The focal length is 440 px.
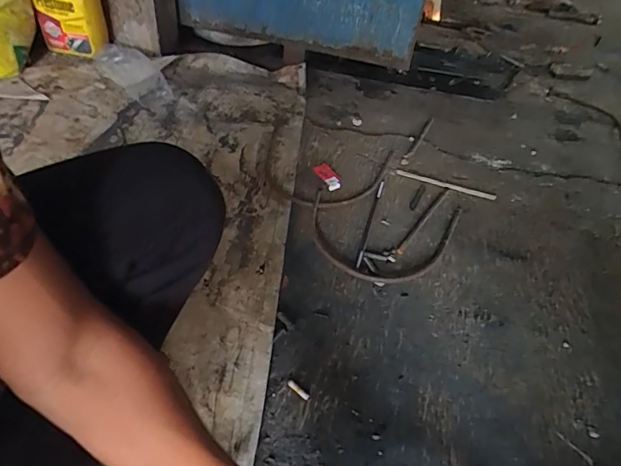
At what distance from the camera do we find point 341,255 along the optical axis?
2.748 feet

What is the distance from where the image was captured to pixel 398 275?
81.0 cm

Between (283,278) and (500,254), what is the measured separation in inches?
16.98

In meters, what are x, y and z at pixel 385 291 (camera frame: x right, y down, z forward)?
(0.135, 0.105, 0.788)

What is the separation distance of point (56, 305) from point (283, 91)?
1143mm

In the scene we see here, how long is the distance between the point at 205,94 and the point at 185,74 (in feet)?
0.454

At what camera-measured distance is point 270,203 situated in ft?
3.100

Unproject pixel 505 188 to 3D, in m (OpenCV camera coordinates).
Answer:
(0.440, -0.100, 0.991)

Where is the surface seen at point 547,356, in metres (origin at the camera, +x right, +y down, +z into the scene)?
(0.386, 0.201, 0.716)

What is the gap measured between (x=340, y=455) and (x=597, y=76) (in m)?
1.505

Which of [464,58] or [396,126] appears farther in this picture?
[464,58]

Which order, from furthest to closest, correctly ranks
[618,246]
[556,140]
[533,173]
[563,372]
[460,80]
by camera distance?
[460,80] > [556,140] > [533,173] > [618,246] > [563,372]

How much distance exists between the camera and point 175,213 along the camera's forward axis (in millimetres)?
373

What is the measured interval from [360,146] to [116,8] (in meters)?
0.902

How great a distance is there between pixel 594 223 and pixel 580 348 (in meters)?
0.350

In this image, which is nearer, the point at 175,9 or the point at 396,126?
the point at 396,126

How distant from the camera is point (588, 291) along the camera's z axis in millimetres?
809

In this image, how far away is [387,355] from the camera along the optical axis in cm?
70.2

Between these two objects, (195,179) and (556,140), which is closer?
(195,179)

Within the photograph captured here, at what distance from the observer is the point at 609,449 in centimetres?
61.8

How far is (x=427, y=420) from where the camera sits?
633mm

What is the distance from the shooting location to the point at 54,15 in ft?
4.165

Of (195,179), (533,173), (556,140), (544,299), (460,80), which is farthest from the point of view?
(460,80)
